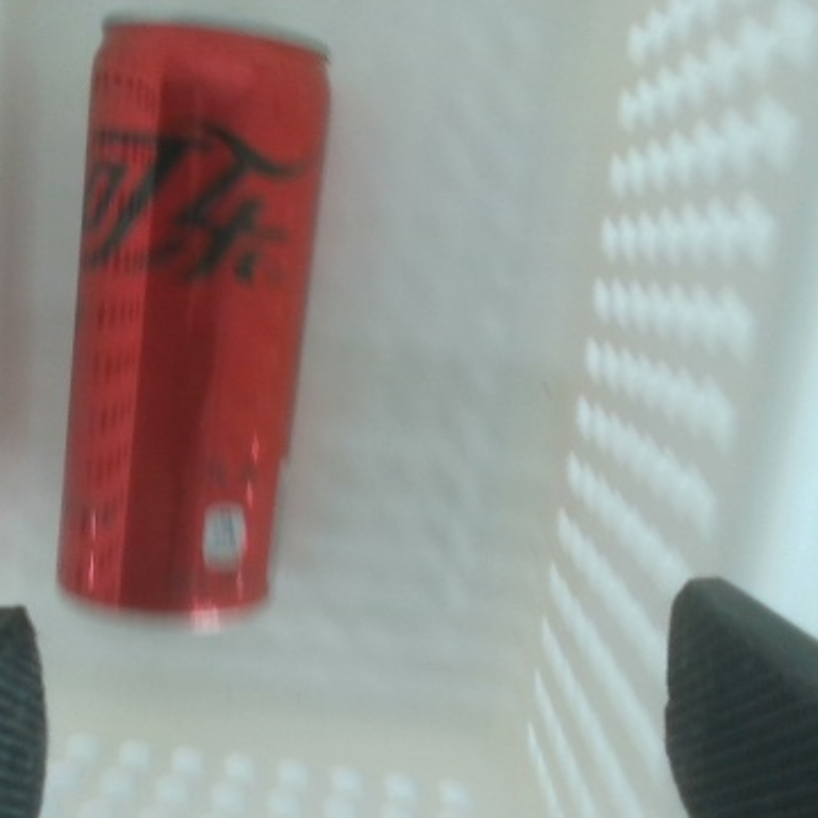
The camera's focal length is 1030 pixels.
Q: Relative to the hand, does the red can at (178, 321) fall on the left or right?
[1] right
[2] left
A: [2]
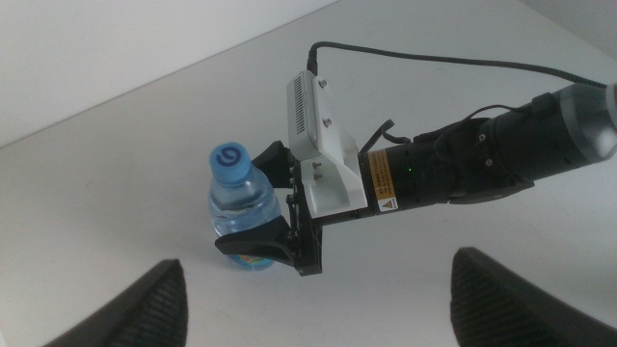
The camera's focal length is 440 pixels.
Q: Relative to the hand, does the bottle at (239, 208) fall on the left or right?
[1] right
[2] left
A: [2]
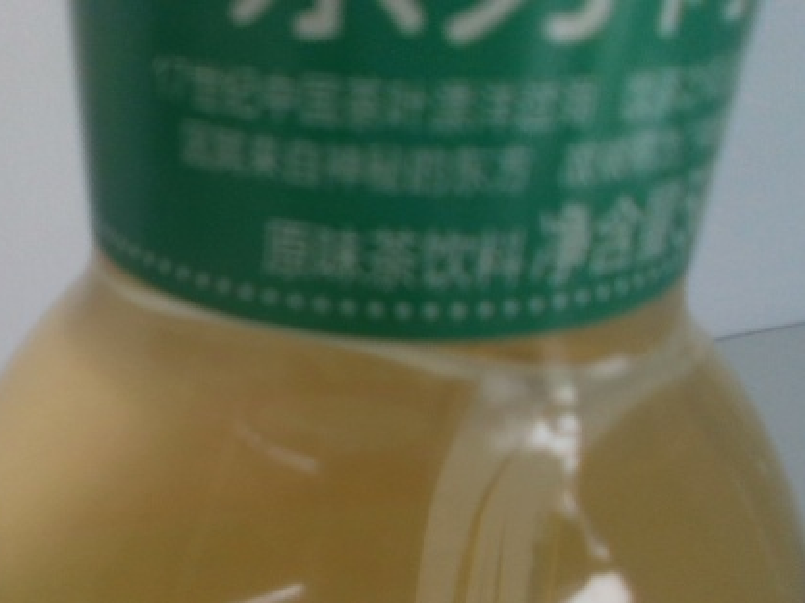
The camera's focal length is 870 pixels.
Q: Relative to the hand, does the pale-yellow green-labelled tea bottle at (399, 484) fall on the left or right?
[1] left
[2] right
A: [2]
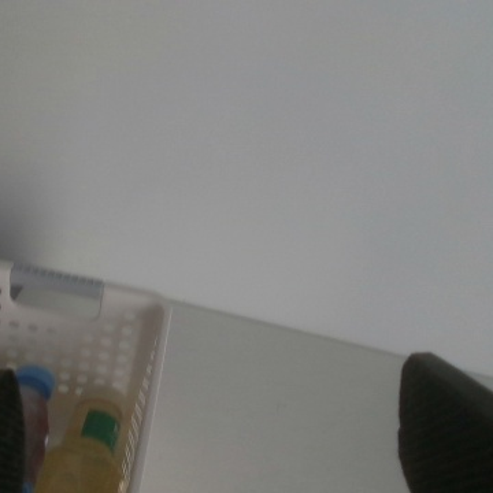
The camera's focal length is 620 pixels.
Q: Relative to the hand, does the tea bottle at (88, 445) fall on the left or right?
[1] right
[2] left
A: [2]
